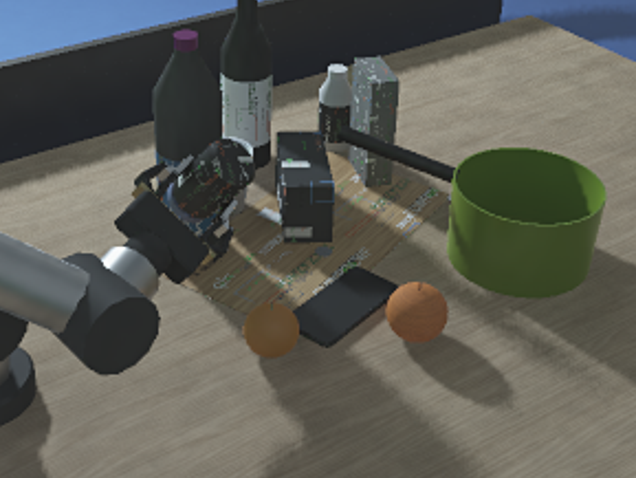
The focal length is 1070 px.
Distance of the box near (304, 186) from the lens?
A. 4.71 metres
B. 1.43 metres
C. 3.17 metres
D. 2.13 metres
B.
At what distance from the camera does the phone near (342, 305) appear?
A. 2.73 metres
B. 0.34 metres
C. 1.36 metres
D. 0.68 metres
C.
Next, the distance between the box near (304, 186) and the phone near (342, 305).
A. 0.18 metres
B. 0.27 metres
A.
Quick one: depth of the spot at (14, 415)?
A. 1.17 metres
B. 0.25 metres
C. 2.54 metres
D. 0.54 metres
A.
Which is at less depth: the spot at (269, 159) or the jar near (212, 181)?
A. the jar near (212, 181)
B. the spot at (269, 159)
A.
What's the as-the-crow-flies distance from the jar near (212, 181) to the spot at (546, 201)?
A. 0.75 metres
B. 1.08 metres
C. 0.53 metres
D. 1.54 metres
C.
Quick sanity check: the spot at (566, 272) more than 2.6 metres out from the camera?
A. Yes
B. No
B.
